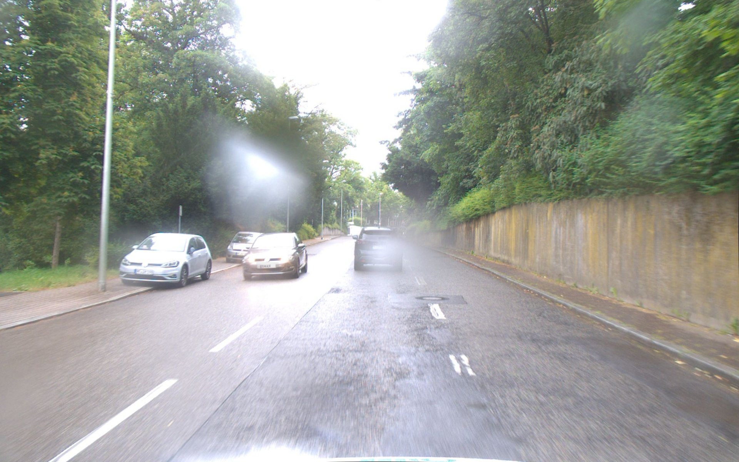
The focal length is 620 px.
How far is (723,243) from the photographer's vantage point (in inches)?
370

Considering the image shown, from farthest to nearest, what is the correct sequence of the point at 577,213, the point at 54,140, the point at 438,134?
1. the point at 438,134
2. the point at 54,140
3. the point at 577,213

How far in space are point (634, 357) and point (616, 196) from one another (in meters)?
7.08

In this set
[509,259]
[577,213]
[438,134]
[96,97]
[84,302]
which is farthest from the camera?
[438,134]

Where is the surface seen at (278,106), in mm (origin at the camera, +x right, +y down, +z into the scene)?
(-8372, -9899, 53662)

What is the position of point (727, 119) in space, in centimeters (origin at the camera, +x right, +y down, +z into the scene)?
(455, -133, 804)

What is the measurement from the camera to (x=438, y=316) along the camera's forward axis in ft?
36.4

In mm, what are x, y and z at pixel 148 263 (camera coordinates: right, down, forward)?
(-6329, 951, 17332)

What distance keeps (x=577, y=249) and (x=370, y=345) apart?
34.0ft

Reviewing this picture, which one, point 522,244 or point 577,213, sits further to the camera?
point 522,244

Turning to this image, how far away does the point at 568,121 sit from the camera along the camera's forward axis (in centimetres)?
1636

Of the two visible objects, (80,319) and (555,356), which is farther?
(80,319)

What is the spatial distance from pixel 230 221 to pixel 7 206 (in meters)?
16.3

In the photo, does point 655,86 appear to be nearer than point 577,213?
Yes

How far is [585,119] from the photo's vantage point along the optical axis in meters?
14.8

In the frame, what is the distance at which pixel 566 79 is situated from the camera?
1498cm

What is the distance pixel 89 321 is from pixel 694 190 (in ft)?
34.9

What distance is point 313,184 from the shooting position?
228 feet

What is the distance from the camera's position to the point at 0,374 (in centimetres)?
685

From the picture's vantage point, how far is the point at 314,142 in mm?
58119

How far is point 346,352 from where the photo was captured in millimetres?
7839

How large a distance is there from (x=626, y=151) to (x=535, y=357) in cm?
619

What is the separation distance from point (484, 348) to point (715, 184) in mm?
3878
